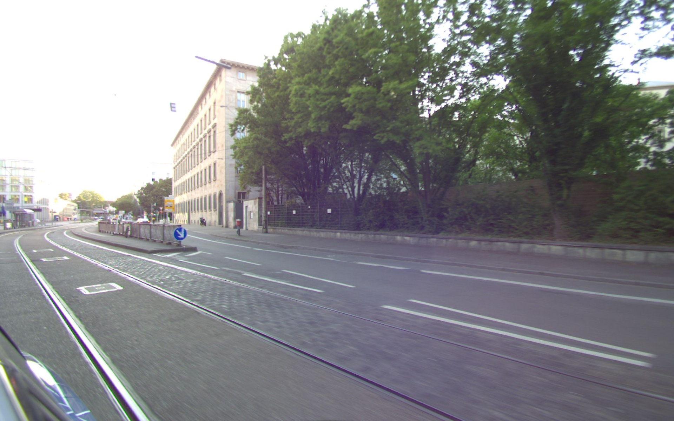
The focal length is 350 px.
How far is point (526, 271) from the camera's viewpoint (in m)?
9.85

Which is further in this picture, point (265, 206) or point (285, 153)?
point (265, 206)

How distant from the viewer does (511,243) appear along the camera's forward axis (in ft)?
42.8

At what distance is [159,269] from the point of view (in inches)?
401

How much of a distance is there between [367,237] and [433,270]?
8.49 m

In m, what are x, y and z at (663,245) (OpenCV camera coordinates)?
(9.72, 1.02, 10.26)

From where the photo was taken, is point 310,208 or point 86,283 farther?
point 310,208

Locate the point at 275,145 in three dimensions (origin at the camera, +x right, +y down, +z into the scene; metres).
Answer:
(-3.96, -4.39, 24.70)

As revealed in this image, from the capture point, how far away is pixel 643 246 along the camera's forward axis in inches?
410

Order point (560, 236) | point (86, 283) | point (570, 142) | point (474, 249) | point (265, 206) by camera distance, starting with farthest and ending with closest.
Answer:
1. point (265, 206)
2. point (474, 249)
3. point (560, 236)
4. point (570, 142)
5. point (86, 283)

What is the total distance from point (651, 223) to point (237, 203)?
3967 centimetres

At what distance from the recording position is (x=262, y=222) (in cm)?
3267

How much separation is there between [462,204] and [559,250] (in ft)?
15.3

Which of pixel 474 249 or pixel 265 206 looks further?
pixel 265 206

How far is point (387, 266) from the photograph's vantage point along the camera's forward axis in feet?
38.0

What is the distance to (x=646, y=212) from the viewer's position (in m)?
10.5

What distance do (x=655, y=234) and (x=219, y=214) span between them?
43.3 meters

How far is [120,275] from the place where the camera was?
9.03 m

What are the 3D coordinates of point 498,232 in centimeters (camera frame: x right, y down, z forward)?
(689, 93, 1446)

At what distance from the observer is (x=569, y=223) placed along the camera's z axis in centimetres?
1267

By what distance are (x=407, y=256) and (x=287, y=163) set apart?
12.5 meters

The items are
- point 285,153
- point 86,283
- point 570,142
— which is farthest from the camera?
point 285,153

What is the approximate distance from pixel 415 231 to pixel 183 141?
69071 millimetres
